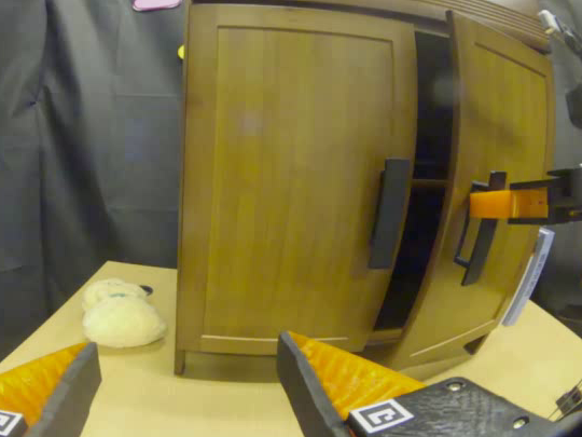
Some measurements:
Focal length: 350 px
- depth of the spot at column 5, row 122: 0.970 metres
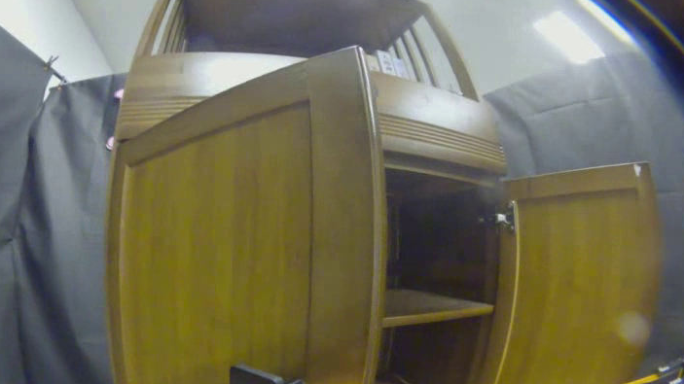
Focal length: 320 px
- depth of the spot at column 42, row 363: 0.598 metres
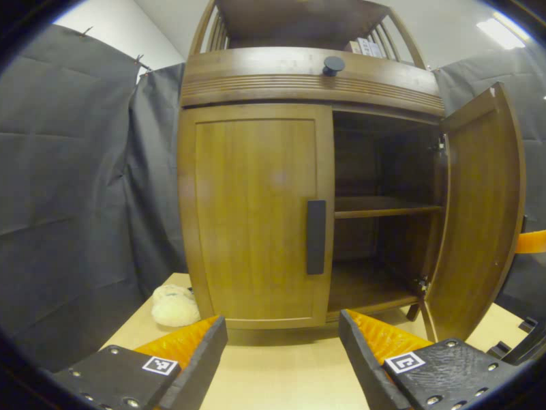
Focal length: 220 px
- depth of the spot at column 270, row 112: 0.318 metres
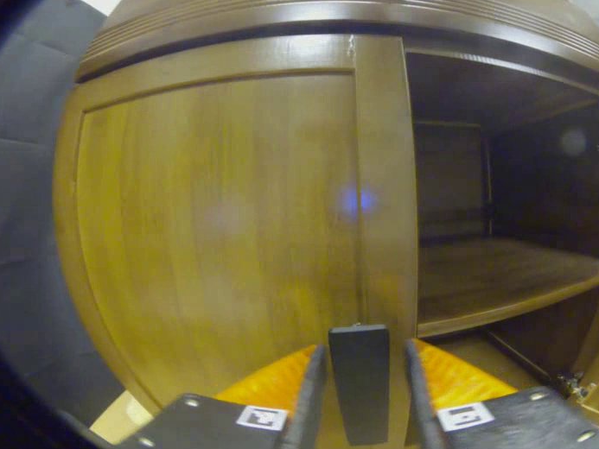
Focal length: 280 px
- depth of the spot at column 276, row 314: 0.178 metres
